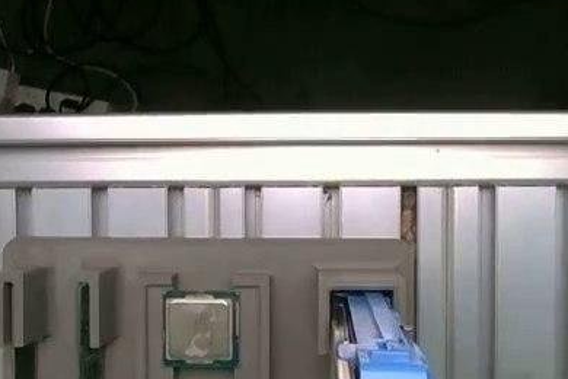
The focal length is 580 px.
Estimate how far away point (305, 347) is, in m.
0.28
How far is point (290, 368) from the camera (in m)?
0.28
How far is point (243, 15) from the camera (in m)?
1.10
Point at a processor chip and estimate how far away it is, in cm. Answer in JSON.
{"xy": [198, 318], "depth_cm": 27.4}
